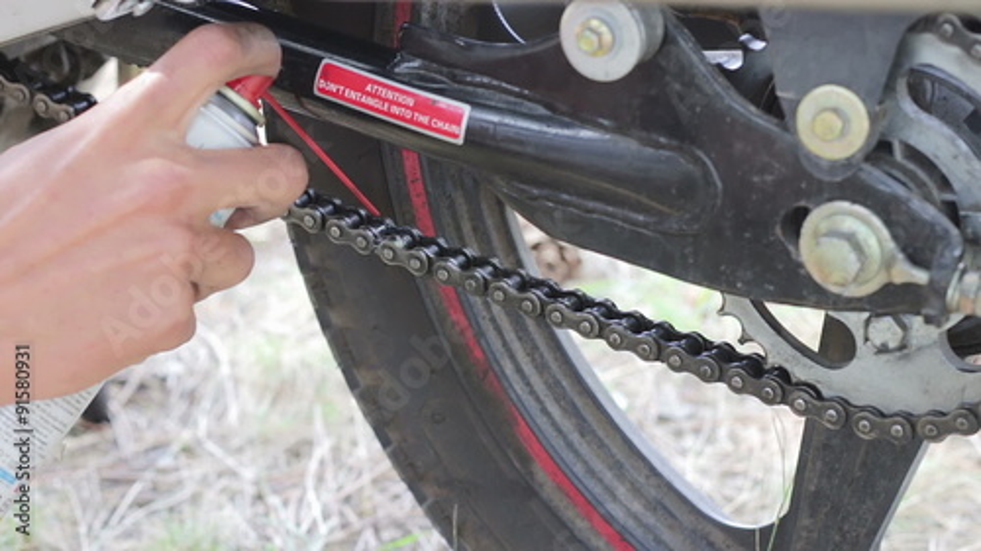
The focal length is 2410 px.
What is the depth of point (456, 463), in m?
1.124
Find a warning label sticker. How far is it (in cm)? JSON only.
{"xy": [393, 100], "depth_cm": 96.7}
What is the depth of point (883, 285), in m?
0.886
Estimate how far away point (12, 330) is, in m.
0.930
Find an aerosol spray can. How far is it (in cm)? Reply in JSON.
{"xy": [230, 122], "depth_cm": 94.8}
